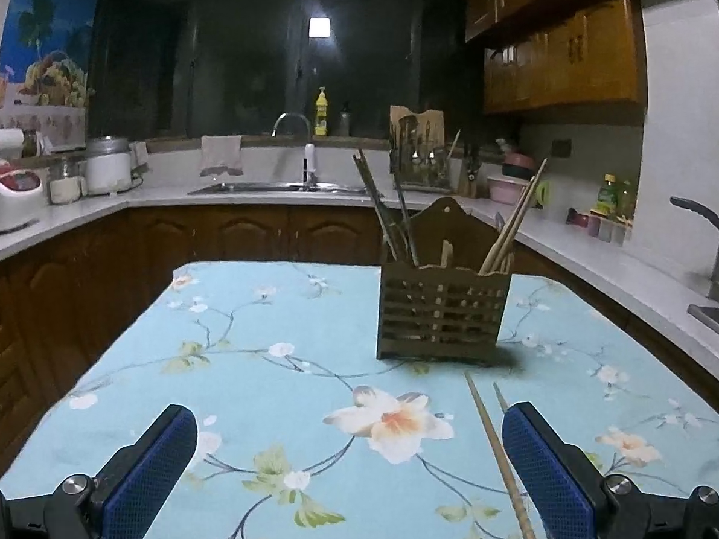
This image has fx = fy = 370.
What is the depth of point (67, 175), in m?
1.33
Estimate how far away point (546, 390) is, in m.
0.37
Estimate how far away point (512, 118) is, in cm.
186.8
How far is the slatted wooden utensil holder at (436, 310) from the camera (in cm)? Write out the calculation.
True size ≈ 19.1 cm
Opposite edges: (441, 358), (449, 197)
Apparent size = √((449 − 441)² + (358 − 197)²) = 161 px
Distance from the camera = focal length × true size / apparent size = 370 × 19.1 / 161 = 43.9 cm
